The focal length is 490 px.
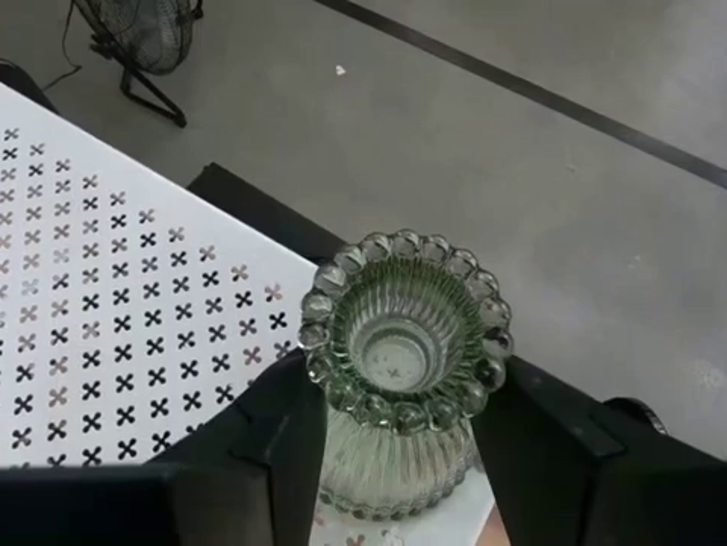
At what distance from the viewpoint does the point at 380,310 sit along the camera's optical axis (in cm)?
9.8

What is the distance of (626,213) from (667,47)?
0.802 meters

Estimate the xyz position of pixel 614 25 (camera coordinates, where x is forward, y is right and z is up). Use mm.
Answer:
(1824, 931, 921)

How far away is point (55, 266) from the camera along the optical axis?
18.8 cm

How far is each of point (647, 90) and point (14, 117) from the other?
1.923 metres

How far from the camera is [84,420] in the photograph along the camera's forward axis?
165 mm

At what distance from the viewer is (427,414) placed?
8.2cm

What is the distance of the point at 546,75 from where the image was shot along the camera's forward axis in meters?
1.689

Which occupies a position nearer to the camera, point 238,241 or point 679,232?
point 238,241

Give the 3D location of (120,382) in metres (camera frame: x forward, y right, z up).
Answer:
(0.171, -0.086, -0.039)

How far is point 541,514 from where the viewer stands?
73mm

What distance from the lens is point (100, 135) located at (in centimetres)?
150.4

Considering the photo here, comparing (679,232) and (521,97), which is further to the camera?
(521,97)

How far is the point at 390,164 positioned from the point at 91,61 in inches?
42.67

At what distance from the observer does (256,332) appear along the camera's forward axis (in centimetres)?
18.0

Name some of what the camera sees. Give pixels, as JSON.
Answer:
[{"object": "ribbed clear-glass holder", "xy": [408, 325]}]

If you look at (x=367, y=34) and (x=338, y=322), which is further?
(x=367, y=34)

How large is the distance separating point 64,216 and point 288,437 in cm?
17.8
